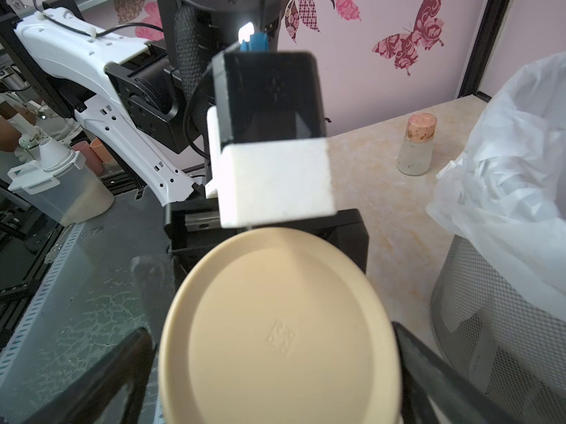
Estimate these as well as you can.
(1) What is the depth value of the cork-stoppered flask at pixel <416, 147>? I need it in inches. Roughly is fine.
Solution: 20 inches
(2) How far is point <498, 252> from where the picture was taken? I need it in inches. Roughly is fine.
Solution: 6 inches
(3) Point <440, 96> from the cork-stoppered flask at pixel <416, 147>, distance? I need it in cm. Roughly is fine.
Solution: 36 centimetres
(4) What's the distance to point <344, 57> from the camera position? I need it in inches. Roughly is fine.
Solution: 24 inches
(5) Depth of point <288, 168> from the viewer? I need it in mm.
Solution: 63 millimetres
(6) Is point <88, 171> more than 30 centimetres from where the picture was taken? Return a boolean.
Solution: true
